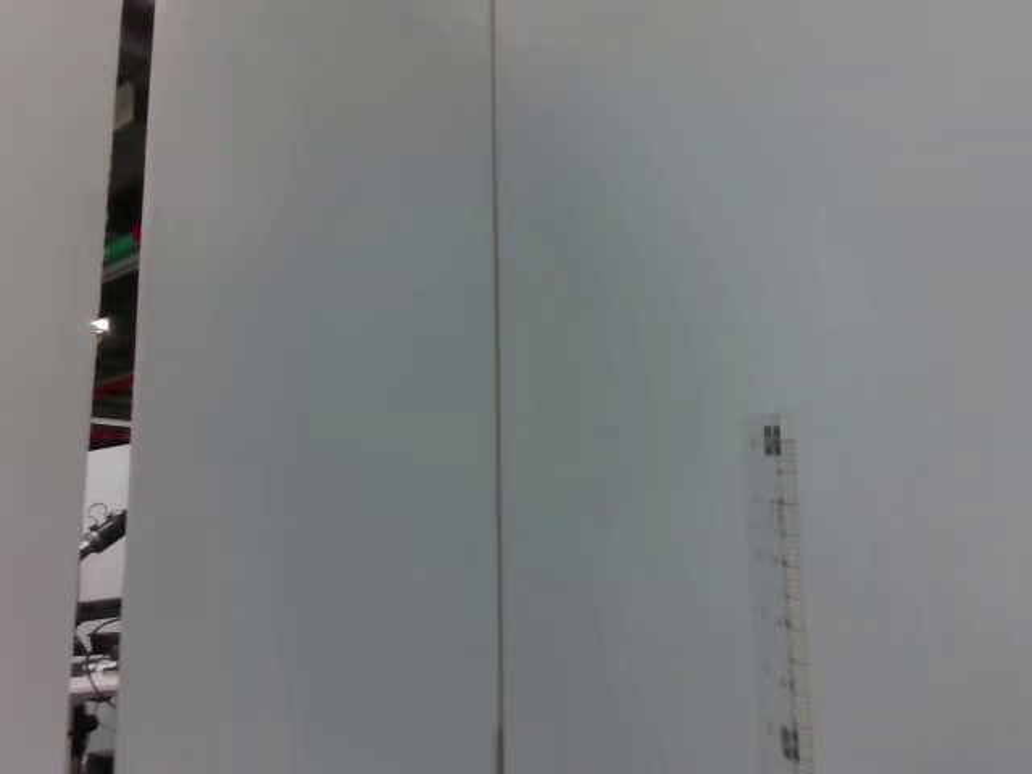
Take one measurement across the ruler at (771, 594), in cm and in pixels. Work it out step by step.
Real size ≈ 2.1 cm
Opposite edges: (752, 596), (802, 593)
Size in the image = √((802 − 752)² + (596 − 593)²) = 50 px
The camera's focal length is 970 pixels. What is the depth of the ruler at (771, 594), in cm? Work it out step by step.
Depth = focal length × real size / size in the image = 970 × 2.1 / 50 = 40.7 cm
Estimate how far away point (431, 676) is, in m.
0.538
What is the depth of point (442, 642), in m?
0.536
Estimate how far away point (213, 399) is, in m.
0.722
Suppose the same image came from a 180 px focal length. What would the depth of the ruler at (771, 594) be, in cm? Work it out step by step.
Depth = focal length × real size / size in the image = 180 × 2.1 / 50 = 7.6 cm
